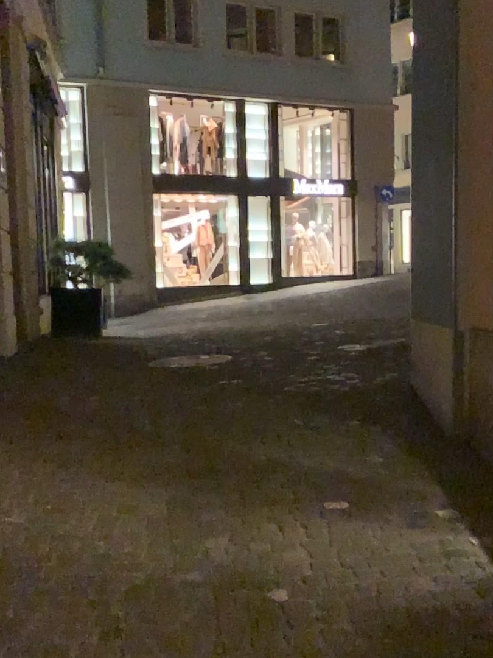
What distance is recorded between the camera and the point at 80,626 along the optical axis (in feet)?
10.1

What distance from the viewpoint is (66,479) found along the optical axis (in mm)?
4631

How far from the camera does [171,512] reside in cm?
420

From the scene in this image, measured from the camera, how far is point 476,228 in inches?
188

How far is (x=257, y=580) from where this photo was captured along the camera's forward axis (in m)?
3.46

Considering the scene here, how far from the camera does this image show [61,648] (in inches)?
116

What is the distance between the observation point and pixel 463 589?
3.30m

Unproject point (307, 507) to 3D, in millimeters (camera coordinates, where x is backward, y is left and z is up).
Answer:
(-4216, -269, -776)

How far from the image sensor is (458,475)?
4.56 meters

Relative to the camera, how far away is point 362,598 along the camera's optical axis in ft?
10.7
